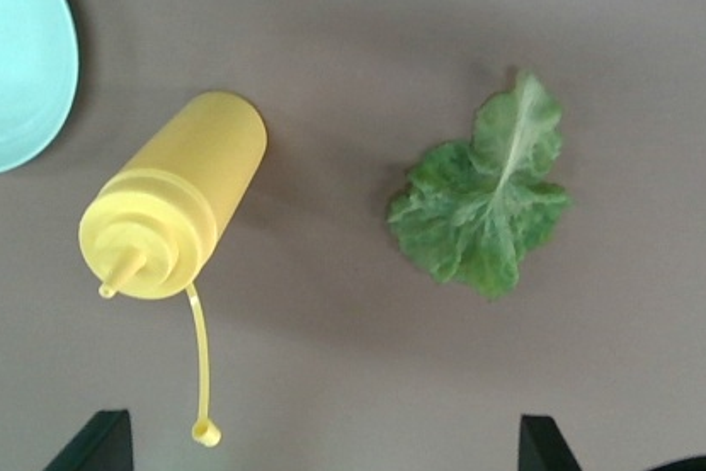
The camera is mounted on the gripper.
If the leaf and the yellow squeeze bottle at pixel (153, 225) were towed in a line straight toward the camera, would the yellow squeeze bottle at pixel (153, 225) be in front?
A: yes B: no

A: yes

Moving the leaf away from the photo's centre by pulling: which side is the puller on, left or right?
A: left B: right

B: right

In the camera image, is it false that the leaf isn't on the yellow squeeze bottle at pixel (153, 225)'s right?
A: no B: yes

B: yes

